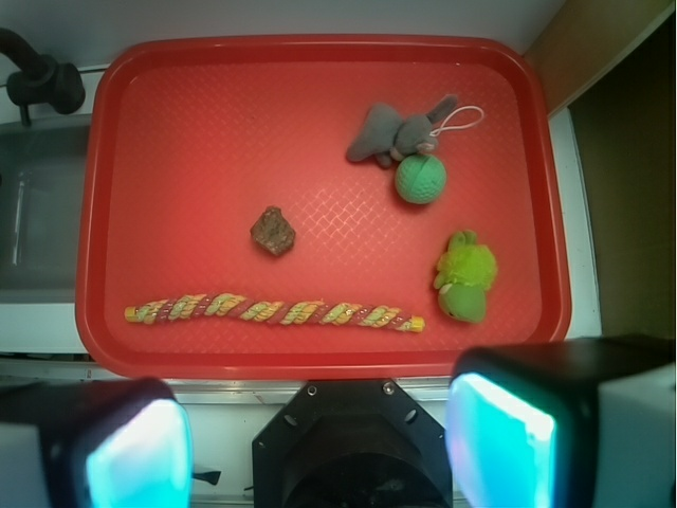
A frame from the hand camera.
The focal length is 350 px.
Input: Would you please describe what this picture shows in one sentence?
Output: A red tray seen from above holds a grey plush animal, a textured green ball, a fuzzy green plush toy, a brown rock-like lump and a twisted multicolored rope-like stick, with parts of a gripper visible at the bottom.
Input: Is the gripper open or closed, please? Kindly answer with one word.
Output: Open
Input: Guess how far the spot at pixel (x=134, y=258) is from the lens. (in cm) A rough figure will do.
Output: 30 cm
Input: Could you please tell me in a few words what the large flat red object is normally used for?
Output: Carrying or holding items
